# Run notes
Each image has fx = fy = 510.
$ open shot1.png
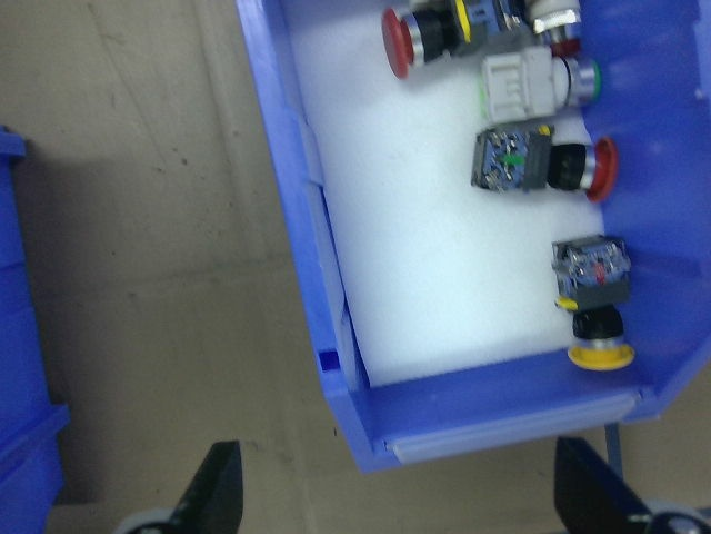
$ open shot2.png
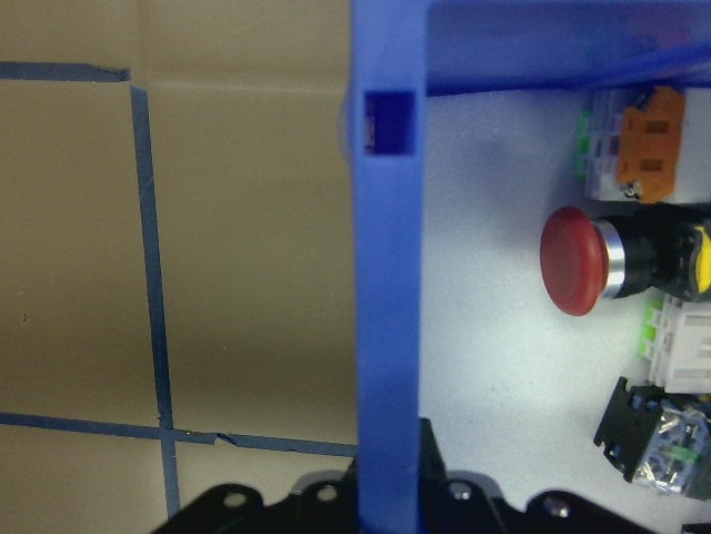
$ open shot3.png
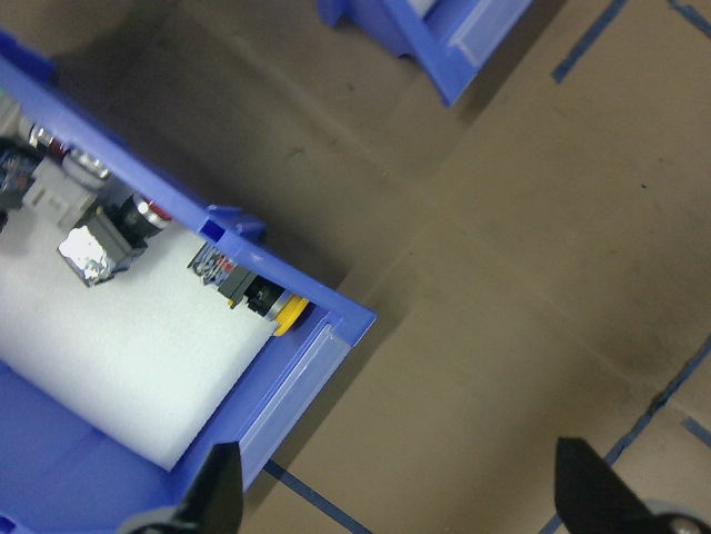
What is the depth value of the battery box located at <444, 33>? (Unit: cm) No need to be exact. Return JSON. {"answer_cm": 33}
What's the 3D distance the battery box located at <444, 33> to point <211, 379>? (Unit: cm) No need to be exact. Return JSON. {"answer_cm": 29}
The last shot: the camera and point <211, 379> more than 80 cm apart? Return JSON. {"answer": false}
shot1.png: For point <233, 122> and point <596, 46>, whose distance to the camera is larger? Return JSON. {"answer": "point <233, 122>"}
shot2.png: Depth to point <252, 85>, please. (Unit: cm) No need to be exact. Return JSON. {"answer_cm": 30}
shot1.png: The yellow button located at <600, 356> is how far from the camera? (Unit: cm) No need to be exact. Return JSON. {"answer_cm": 32}
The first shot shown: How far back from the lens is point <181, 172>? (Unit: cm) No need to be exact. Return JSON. {"answer_cm": 35}
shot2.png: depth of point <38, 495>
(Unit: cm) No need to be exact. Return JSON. {"answer_cm": 39}
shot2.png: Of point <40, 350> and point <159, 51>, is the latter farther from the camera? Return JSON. {"answer": false}
